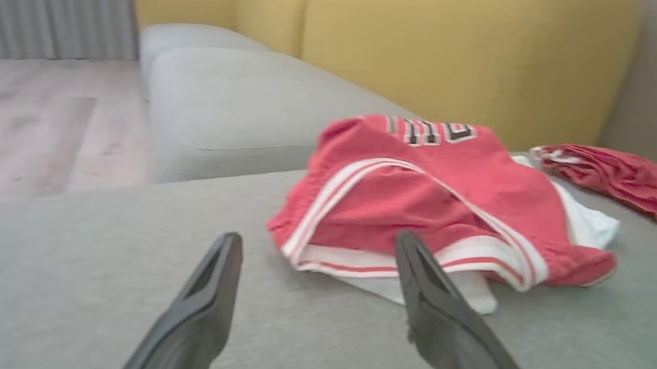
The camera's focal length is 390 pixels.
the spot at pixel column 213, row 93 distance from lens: 797 millimetres
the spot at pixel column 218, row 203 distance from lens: 335 millimetres
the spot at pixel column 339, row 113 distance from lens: 751 millimetres
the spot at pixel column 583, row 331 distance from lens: 234 millimetres
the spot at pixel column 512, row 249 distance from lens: 234 millimetres
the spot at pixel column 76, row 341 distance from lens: 184 millimetres
